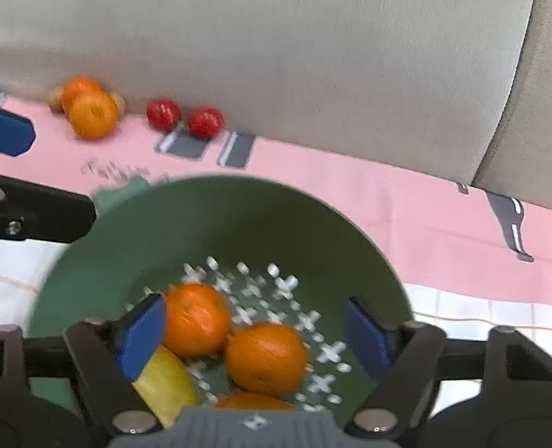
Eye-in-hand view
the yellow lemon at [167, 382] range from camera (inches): 7.5
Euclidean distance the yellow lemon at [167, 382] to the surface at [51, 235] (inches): 4.3
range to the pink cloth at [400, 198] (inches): 13.2
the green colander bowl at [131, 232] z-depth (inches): 8.9
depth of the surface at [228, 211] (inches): 9.4
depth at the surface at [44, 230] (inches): 4.4
